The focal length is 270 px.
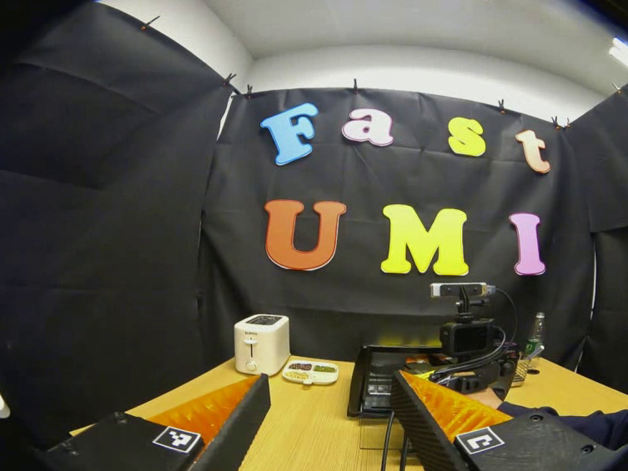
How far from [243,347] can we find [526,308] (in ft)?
3.225

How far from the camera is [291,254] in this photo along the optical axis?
0.933 m

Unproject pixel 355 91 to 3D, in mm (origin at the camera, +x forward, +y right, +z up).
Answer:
(1108, 182, 802)

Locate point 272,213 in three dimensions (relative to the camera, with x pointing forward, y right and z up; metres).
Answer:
(0.979, -0.155, 0.093)

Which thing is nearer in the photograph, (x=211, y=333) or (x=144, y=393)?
(x=144, y=393)

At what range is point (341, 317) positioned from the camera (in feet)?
2.810

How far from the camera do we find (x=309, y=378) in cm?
55.9

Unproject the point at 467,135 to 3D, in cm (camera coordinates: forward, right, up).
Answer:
(99.9, 68.4, 54.6)

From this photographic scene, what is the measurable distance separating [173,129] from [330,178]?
65.3 cm

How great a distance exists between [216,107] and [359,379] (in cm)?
125.4

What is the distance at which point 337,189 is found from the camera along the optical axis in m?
0.989

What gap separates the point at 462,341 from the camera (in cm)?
30.5

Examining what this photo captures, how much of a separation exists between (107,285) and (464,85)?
195.9cm

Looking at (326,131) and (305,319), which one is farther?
(326,131)

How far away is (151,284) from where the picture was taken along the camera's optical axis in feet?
2.449

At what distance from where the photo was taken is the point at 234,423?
7.9 centimetres

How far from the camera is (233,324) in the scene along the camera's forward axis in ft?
3.001

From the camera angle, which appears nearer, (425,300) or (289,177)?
(425,300)

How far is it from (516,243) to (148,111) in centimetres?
145.3

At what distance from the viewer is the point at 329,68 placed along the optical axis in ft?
4.239

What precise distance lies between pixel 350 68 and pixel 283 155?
0.837 m
